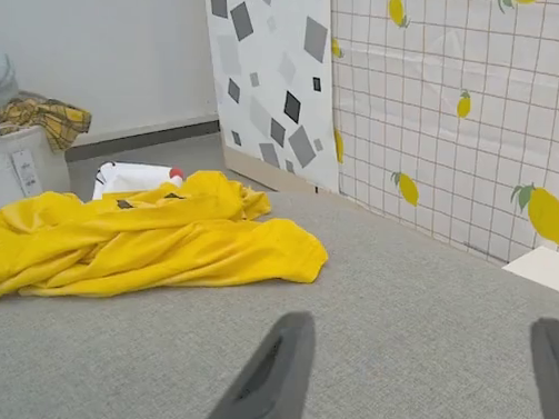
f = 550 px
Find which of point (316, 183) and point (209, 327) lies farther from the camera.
point (316, 183)
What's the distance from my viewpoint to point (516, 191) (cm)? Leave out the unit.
93.1
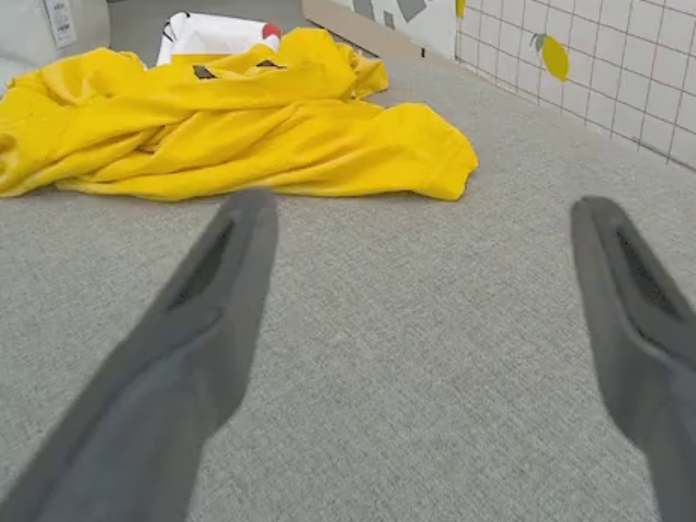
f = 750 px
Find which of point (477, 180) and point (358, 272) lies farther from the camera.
point (477, 180)
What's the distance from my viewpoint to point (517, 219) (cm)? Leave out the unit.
36.9
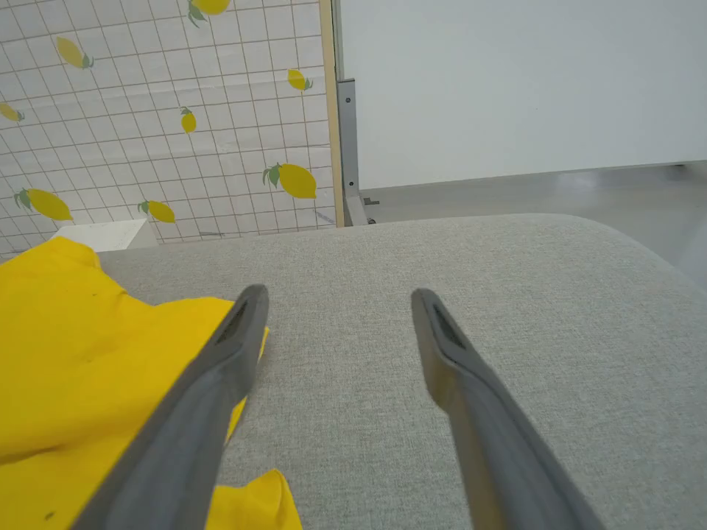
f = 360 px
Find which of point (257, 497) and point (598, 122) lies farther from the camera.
point (598, 122)
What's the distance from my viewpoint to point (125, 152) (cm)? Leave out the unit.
72.2
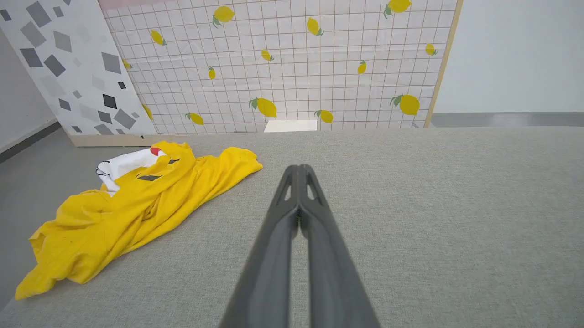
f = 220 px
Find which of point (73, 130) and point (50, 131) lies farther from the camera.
point (50, 131)
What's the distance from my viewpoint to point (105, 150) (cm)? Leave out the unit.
115.1
